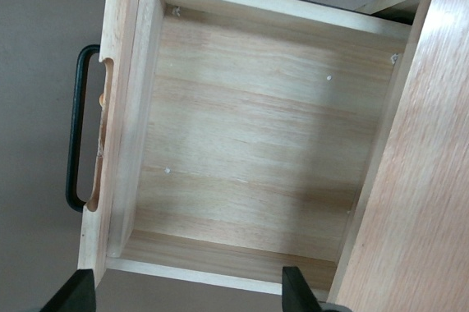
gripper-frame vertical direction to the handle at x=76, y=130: Up.
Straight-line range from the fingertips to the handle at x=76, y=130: 21.3cm.
